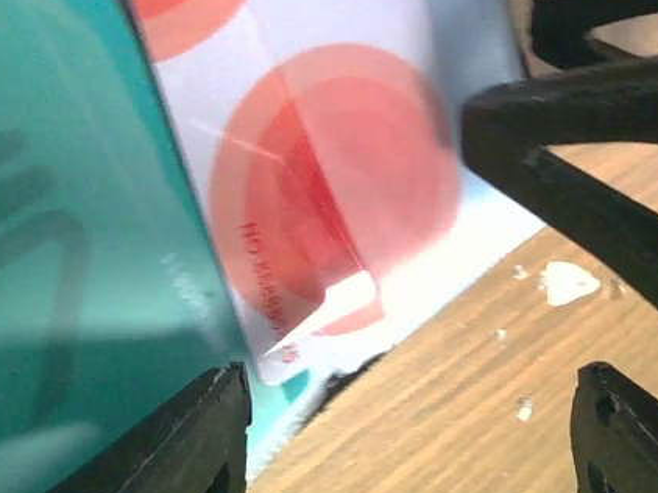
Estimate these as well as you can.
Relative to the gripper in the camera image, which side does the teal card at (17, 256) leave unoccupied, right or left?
right
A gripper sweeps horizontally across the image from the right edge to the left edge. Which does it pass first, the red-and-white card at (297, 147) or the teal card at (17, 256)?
the red-and-white card
